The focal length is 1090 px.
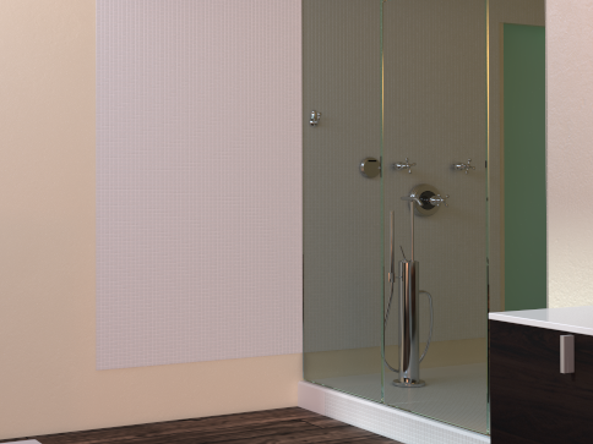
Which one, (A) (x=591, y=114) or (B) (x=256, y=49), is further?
(B) (x=256, y=49)

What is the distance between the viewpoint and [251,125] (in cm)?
517

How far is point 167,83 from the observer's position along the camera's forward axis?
4.94 metres

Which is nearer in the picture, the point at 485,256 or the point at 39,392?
the point at 485,256

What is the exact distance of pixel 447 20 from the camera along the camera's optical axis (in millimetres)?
4353

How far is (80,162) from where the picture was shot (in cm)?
474

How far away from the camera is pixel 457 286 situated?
4334 mm

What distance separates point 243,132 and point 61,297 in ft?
3.82

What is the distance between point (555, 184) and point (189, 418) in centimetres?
304

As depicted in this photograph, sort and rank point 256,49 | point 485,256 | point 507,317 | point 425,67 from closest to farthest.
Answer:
point 507,317
point 485,256
point 425,67
point 256,49

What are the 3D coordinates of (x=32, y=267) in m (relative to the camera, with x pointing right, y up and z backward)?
(-1.14, -0.20, -4.65)

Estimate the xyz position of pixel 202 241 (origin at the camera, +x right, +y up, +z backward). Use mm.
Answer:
(-439, -91, -5058)

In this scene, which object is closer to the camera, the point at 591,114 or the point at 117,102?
the point at 591,114

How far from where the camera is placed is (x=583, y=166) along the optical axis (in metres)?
2.33

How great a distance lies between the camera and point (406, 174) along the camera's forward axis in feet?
15.1

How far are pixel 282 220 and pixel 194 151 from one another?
22.7 inches

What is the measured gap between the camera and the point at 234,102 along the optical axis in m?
5.12

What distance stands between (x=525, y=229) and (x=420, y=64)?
2.96ft

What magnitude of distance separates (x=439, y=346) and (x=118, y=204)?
1.54m

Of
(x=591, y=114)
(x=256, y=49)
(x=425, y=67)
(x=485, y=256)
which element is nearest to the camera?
(x=591, y=114)

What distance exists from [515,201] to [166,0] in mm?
1914

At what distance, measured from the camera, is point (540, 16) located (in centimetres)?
391

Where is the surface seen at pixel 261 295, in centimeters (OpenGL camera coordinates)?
(-17, -35, -523)
